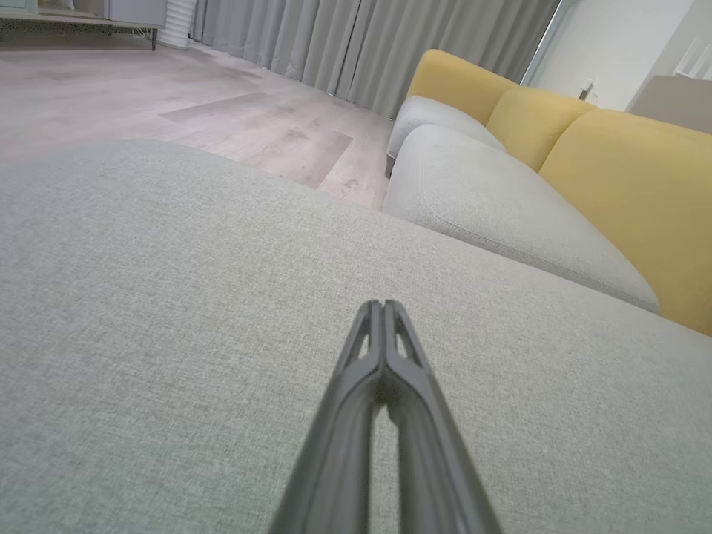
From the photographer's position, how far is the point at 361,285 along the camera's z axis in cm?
28.5

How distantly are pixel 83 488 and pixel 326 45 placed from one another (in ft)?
12.176

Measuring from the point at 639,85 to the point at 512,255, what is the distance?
153.8 centimetres

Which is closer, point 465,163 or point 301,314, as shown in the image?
point 301,314

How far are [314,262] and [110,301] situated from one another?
13.6 cm

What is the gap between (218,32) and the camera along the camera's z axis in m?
3.292

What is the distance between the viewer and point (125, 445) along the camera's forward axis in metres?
0.152

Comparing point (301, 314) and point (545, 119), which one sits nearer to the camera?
point (301, 314)

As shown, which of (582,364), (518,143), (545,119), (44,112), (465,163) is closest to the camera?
(582,364)

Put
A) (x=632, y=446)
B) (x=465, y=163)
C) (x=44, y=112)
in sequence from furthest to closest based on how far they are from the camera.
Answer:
(x=44, y=112), (x=465, y=163), (x=632, y=446)

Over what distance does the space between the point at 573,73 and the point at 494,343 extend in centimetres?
264.7

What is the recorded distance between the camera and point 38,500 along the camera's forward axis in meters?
0.129

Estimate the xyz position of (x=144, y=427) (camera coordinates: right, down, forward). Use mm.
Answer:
(-93, 70, 159)

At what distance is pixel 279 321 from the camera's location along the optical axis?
0.229 metres

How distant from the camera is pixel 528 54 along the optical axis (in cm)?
306.1

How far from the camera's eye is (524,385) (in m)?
0.244

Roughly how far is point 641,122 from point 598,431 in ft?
4.097

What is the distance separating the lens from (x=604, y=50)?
193.1 cm

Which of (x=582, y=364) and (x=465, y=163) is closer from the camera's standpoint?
(x=582, y=364)

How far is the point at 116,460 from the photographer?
0.146 meters

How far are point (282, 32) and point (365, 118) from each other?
113.6cm

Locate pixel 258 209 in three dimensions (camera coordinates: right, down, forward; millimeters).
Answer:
(-91, -53, 347)

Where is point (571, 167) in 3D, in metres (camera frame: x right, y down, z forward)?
(0.795, -0.367, 1.293)
